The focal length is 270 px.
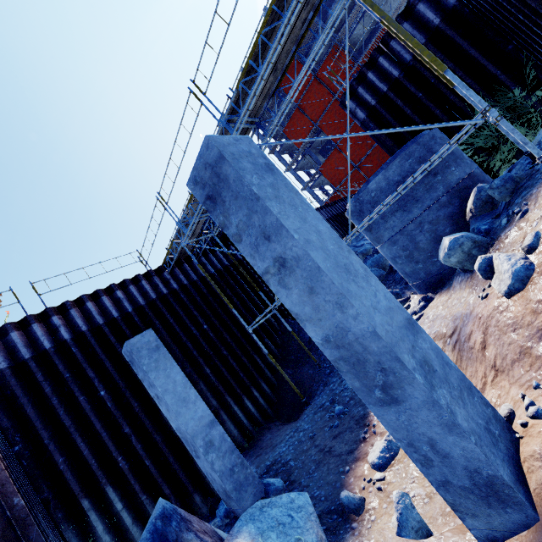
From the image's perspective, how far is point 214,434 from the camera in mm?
5672

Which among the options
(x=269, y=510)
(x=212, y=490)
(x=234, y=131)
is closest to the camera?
(x=269, y=510)

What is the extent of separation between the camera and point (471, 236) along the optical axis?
4.53 m

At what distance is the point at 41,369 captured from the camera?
7734 mm

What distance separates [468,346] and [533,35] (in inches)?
288

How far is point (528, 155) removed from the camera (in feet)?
16.3

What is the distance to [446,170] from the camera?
22.2 ft

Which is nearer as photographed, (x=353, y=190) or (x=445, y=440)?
(x=445, y=440)

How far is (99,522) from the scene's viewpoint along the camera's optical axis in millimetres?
6641

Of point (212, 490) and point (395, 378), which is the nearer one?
point (395, 378)

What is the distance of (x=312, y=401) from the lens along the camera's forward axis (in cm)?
888

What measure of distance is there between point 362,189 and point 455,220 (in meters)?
2.43

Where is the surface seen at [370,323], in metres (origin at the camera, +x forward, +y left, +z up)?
(2.14, -0.78, -0.42)

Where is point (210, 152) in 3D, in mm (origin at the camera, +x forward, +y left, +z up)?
(2498, 558, 1097)

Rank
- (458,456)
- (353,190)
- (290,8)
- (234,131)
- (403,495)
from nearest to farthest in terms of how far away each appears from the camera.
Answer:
(458,456), (403,495), (290,8), (234,131), (353,190)

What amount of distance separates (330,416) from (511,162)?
9.08m

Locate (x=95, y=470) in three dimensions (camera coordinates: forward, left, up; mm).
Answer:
(7102, 4605, -5226)

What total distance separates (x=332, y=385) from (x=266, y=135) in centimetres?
791

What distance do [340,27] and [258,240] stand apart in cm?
4772

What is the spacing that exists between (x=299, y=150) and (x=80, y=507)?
4111 centimetres

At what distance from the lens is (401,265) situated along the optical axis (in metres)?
8.01

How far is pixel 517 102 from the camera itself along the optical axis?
25.3 ft

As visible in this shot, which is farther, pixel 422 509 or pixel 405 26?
pixel 405 26
